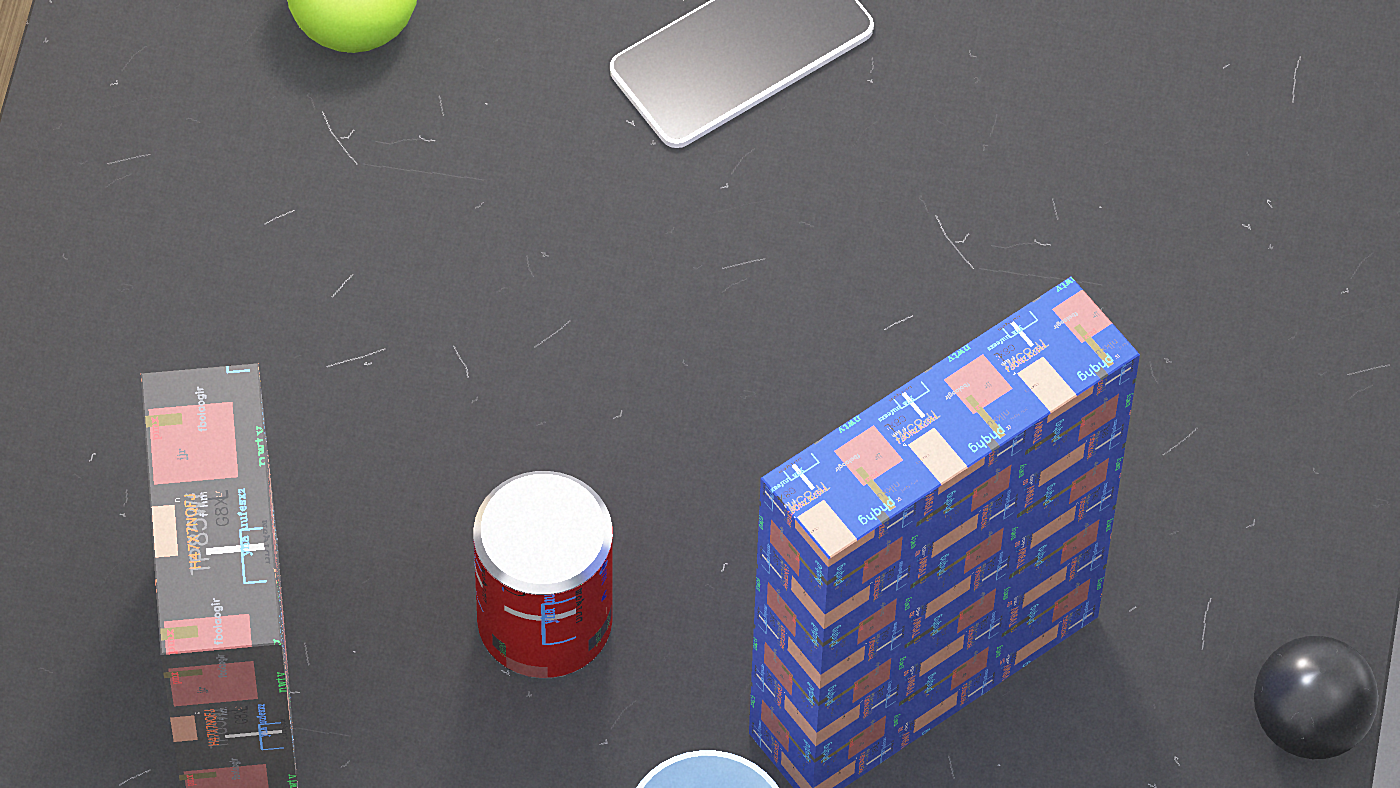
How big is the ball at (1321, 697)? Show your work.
Physical size ≈ 6.6 cm
Edge pixels: (1254, 697), (1378, 697)
Apparent size = 1378 - 1254 = 124 px
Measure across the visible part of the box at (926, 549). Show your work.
Physical size ≈ 25.0 cm
Edge pixels: (752, 666), (1130, 412)
Apparent size = √((1130 - 752)² + (666 - 412)²) = 455 px
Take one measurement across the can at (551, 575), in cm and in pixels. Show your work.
Physical size ≈ 7.2 cm
Edge pixels: (475, 575), (611, 575)
Apparent size = 611 - 475 = 136 px
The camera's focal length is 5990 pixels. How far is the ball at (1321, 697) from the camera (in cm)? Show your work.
Depth = focal length · physical size / apparent size = 5990 · 6.6 / 124 = 318.8 cm
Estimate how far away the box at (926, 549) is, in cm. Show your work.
Depth = focal length · physical size / apparent size = 5990 · 25.0 / 455 = 329.1 cm
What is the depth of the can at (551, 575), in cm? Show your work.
Depth = focal length · physical size / apparent size = 5990 · 7.2 / 136 = 317.1 cm
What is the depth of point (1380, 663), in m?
3.27
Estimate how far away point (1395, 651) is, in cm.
423.8
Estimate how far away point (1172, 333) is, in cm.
337.1
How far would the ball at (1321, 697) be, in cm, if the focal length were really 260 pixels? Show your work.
Depth = focal length · physical size / apparent size = 260 · 6.6 / 124 = 13.8 cm
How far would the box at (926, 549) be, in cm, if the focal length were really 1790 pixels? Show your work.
Depth = focal length · physical size / apparent size = 1790 · 25.0 / 455 = 98.4 cm
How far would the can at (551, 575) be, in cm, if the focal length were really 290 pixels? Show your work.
Depth = focal length · physical size / apparent size = 290 · 7.2 / 136 = 15.4 cm
